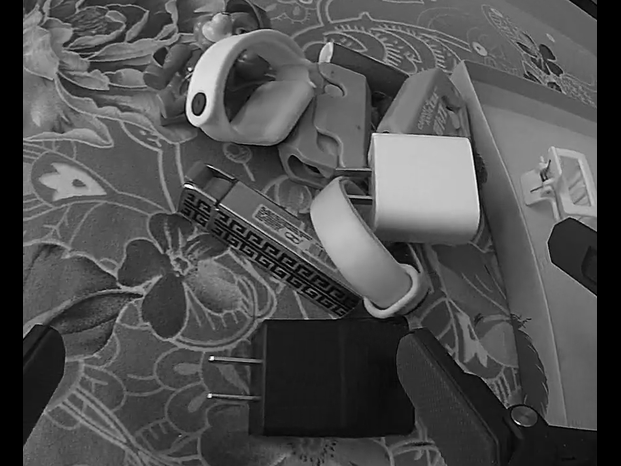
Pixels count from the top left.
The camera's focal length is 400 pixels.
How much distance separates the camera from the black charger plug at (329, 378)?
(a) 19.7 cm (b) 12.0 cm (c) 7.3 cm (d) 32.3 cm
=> b
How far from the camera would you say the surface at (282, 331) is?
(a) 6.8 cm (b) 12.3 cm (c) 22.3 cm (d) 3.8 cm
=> b
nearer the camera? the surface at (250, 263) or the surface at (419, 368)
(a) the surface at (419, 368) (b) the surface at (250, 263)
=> a
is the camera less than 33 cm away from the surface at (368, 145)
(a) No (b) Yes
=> b
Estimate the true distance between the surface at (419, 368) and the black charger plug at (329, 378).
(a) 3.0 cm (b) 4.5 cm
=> a
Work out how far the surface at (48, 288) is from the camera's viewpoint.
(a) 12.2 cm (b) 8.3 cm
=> a
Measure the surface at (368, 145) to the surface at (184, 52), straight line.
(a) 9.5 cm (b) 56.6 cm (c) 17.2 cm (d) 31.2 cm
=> a
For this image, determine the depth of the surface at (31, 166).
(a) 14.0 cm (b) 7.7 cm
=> a
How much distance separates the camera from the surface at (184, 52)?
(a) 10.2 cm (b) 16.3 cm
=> b
